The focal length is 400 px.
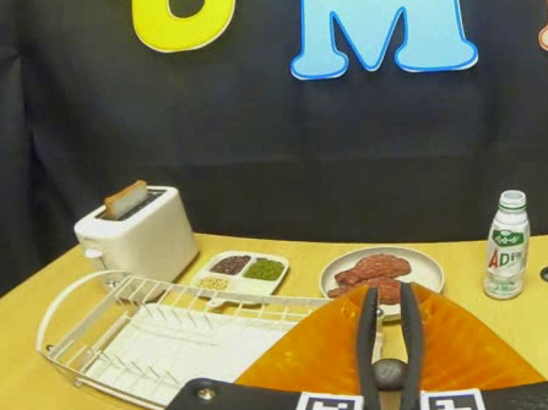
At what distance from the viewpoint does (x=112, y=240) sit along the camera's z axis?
0.617m

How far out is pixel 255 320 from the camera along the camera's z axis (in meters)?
0.596

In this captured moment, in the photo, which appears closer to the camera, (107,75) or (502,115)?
(502,115)

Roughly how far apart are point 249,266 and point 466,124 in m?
0.498

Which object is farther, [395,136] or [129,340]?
[395,136]

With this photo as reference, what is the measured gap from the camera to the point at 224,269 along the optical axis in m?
0.742

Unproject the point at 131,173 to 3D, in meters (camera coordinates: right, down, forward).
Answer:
(-0.359, -0.073, 0.963)

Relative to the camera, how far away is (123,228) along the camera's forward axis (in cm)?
63.2

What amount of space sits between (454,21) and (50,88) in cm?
102.0

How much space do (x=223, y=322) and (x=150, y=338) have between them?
0.409ft

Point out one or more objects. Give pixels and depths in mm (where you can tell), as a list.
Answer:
- white toaster (137, 233): 662 mm
- small bottle (506, 244): 473 mm
- orange plate (454, 357)
- white wire dish rack (135, 339)
- small divided tray (243, 272): 727 mm

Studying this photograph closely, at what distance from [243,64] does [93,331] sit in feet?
2.093

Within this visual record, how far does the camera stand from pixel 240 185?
34.22 inches

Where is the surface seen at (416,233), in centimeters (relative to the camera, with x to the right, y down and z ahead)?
(28.0, 7.1, 77.3)

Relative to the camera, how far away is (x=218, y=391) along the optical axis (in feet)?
0.280

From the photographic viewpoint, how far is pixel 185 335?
0.581 m

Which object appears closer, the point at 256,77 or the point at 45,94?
the point at 256,77

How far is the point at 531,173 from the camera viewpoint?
642 mm
